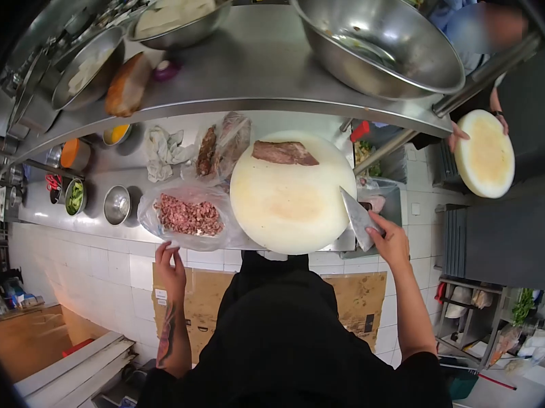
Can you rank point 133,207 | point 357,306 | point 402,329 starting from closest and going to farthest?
point 402,329, point 133,207, point 357,306

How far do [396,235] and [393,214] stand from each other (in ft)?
1.97

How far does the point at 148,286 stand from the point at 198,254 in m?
0.53

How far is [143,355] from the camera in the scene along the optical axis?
1187 mm

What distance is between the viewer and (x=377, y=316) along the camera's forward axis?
4.358 feet

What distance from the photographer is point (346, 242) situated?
80.2 cm

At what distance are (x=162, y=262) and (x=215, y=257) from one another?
38.06 inches

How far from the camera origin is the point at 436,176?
1386 mm

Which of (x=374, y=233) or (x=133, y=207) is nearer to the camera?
(x=374, y=233)

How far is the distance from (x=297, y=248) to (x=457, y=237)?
139.7cm

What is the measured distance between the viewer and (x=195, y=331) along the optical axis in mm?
1327

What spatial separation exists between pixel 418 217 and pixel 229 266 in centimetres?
158.5

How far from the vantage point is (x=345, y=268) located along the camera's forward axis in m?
1.45

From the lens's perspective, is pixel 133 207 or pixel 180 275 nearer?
pixel 180 275

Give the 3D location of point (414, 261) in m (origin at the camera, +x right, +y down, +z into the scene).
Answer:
(1.225, 0.495, 1.470)

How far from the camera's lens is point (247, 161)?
602 millimetres

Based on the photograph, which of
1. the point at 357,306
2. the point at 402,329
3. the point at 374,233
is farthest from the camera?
the point at 357,306

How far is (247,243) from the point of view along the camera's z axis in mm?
655

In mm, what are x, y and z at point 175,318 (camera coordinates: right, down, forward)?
(-262, 300, 452)

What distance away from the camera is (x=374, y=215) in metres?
0.51

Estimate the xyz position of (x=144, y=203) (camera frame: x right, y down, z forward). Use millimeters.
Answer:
(-399, -4, 567)

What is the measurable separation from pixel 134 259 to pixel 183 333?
1.26 meters

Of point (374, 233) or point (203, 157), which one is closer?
point (374, 233)
